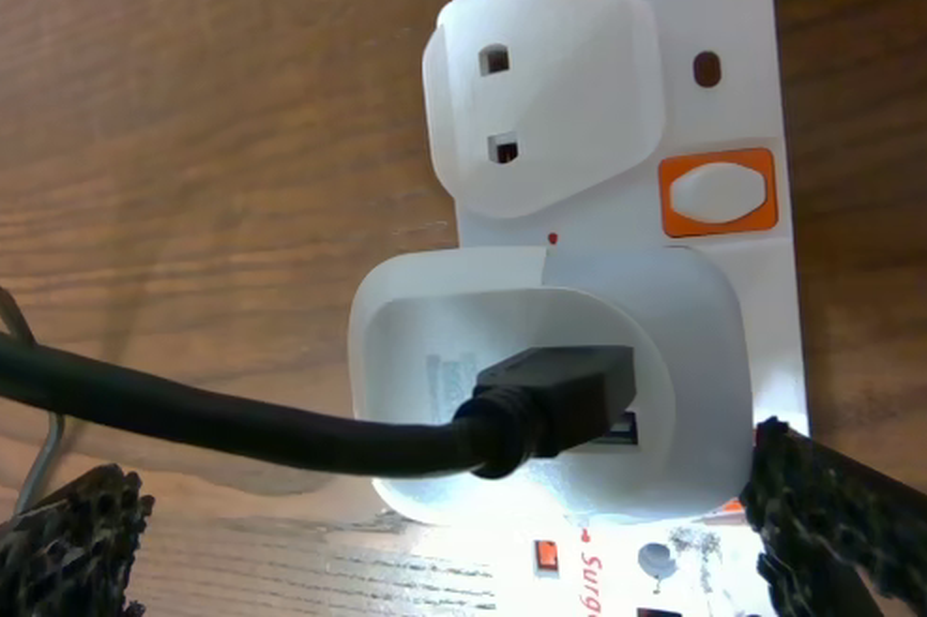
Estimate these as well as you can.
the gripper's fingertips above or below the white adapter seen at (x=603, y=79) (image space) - Below
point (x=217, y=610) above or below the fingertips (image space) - Below
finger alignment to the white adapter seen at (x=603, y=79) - Right by 0.035 metres and up by 0.057 metres
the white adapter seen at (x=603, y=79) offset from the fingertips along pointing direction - 0.048 metres
